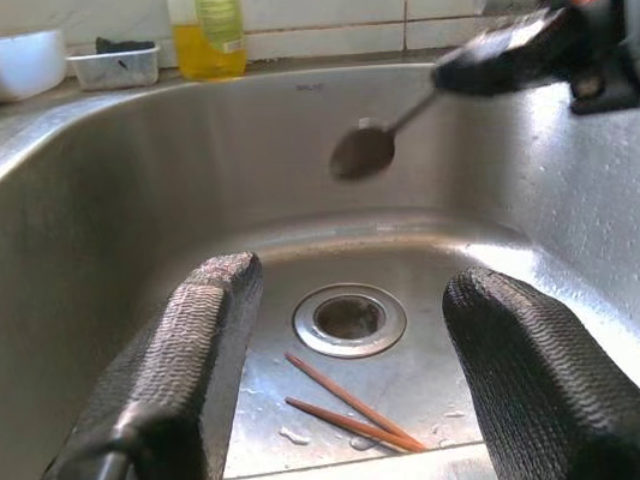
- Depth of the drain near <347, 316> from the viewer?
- Approximately 46.4 centimetres
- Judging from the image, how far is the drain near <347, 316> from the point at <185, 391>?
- Approximately 40.8 centimetres
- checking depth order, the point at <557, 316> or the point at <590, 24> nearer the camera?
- The point at <557, 316>
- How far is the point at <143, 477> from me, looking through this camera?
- Approximately 6.0 centimetres
